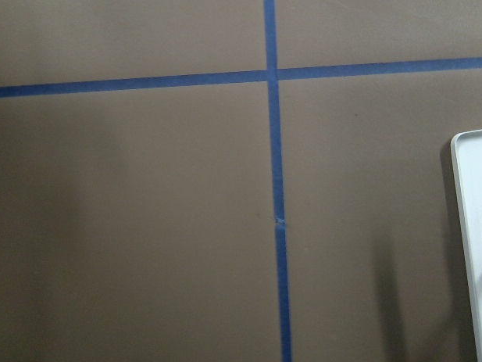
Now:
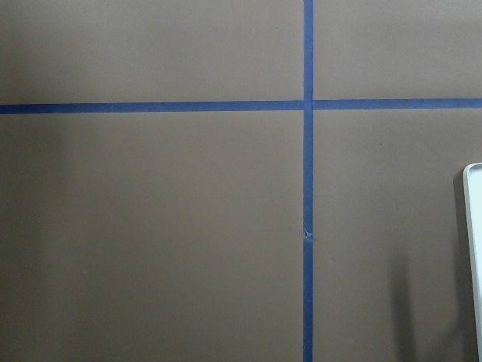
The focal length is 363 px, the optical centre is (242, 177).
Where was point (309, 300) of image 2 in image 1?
[284, 294]
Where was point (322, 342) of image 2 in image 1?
[300, 341]
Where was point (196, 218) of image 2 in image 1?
[153, 208]
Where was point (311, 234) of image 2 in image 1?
[282, 220]
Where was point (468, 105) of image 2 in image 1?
[453, 67]
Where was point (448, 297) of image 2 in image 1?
[439, 284]
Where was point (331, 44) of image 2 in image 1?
[295, 5]
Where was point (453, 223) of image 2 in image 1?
[442, 201]
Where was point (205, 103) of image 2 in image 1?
[157, 79]
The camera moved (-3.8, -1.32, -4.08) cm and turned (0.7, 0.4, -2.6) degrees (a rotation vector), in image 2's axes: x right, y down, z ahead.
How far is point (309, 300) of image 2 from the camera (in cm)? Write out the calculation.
In image 1: (284, 294)
Lens distortion: small
Corrected for the turn = (284, 294) rotated by (-0.7, -0.4, 2.6) degrees = (276, 301)
Shift in x = 276 − 309 = -33 px
Pixels from centre = 276 − 242 = 34 px
Depth = (focal length × move right − pixels from centre × move ahead) / shift = (363 × (-3.8) − 34 × (-4.08)) / (-33) = (-1379.4 − (-138.72)) / (-33) = -1240.68 / (-33) = 37.6 cm
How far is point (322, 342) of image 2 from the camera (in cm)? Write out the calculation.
In image 1: (300, 341)
Lens distortion: small
Corrected for the turn = (300, 341) rotated by (-0.7, -0.4, 2.6) degrees = (290, 349)
Shift in x = 290 − 322 = -32 px
Pixels from centre = 290 − 242 = 48 px
Depth = (focal length × move right − pixels from centre × move ahead) / shift = (363 × (-3.8) − 48 × (-4.08)) / (-32) = (-1379.4 − (-195.84)) / (-32) = -1183.56 / (-32) = 37.0 cm
